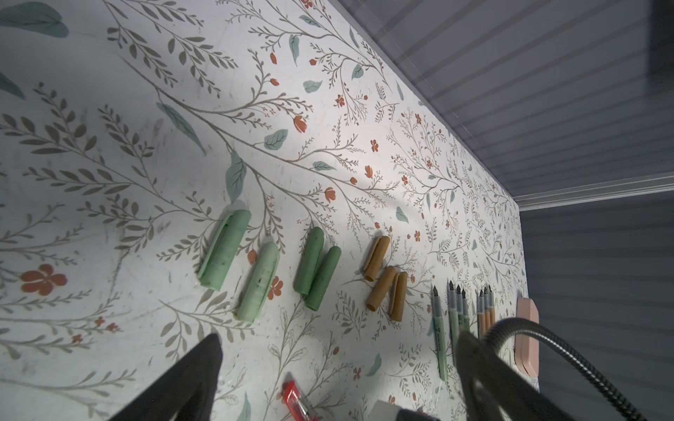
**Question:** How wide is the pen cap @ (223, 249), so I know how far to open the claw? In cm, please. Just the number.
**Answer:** 1.9

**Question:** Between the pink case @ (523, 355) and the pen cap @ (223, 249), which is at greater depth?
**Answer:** pink case

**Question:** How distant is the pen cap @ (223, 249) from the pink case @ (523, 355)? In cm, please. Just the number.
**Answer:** 68.5

